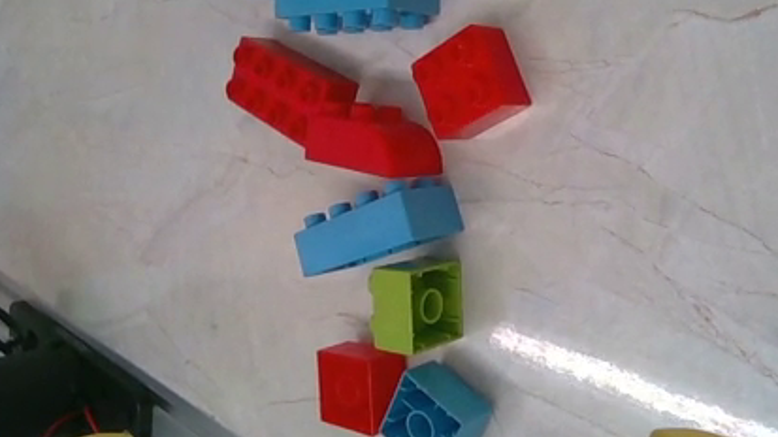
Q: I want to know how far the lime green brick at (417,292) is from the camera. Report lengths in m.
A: approx. 0.278 metres
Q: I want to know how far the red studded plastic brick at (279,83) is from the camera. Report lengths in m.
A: approx. 0.326 metres
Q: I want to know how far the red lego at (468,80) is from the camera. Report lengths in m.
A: approx. 0.260 metres
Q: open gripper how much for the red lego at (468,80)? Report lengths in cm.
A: approx. 3.5 centimetres
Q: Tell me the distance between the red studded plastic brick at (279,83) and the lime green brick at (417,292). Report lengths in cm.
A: approx. 11.4 centimetres
